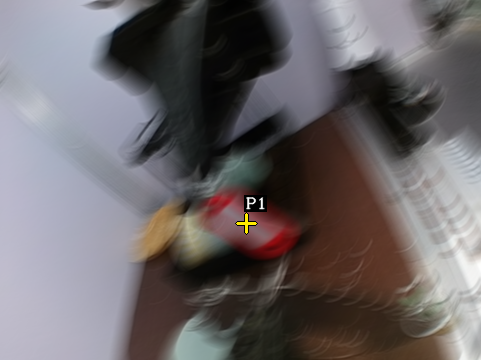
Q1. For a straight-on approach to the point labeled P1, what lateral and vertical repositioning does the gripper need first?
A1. left 0.9 cm and up 1.5 cm

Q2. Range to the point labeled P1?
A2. 12.2 cm

